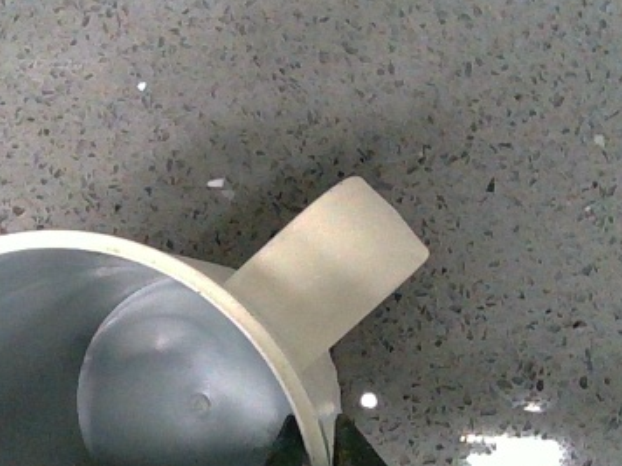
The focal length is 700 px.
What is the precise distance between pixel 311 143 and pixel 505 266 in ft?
0.197

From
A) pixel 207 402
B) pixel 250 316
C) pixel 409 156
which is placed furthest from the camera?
pixel 409 156

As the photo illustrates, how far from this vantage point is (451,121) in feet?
0.620

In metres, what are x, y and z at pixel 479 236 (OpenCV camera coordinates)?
(0.043, 0.001, 0.186)

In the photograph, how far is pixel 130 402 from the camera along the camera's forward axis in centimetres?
16.8

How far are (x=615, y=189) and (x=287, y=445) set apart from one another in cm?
12.9

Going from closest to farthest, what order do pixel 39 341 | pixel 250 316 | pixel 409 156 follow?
pixel 250 316 < pixel 39 341 < pixel 409 156

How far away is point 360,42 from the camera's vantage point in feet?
0.634

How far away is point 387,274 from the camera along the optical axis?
109 millimetres

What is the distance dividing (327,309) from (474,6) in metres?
0.117

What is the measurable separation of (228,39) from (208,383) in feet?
0.314

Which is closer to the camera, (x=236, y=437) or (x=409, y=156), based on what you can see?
(x=236, y=437)

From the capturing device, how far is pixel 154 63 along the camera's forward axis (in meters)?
0.198

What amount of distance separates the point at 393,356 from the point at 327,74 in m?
0.078

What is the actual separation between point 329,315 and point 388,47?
0.351ft

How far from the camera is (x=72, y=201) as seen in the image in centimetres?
19.7

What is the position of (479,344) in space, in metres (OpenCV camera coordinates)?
(0.043, 0.029, 0.183)

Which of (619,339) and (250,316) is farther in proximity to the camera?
(619,339)

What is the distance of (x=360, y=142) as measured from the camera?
0.626 feet

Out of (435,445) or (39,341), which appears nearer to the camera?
(39,341)

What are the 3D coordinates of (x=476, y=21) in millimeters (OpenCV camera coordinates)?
(43, -55, 191)

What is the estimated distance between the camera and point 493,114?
188 millimetres

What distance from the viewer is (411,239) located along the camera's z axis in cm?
11.2
